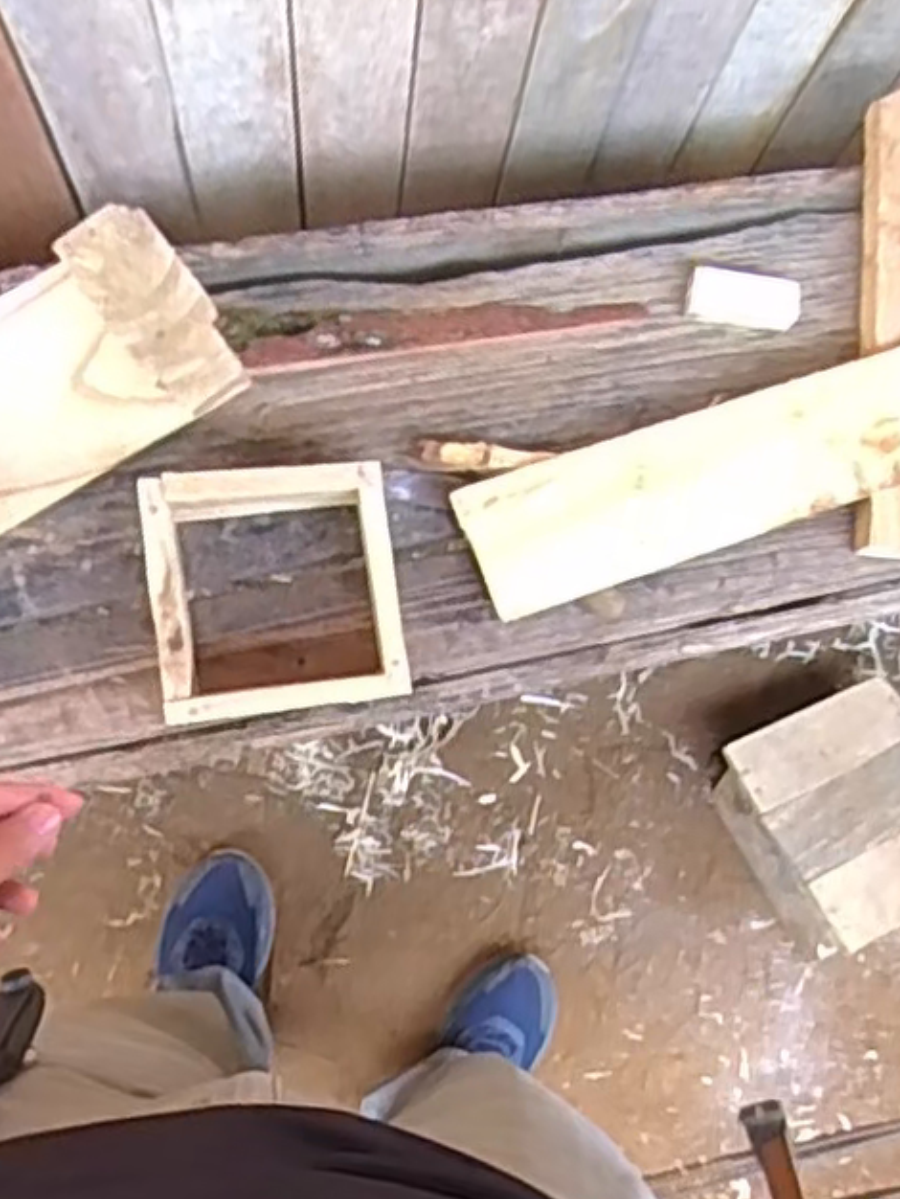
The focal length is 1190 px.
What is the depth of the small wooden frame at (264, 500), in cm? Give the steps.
Endpoints: (257, 468), (288, 712)
Physical size ~ 16.1 cm
Size in pixels = sqrt((288 - 257)**2 + (712 - 468)**2) = 246 px
Distance from the camera = focal length * physical size / size in pixels = 1190 * 16.1 / 246 = 77.9 cm
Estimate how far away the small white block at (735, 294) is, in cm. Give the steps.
Endpoints: (685, 292), (801, 311)
Physical size ~ 8.9 cm
Size in pixels = sqrt((801 - 685)**2 + (311 - 292)**2) = 118 px
Distance from the camera = focal length * physical size / size in pixels = 1190 * 8.9 / 118 = 89.8 cm
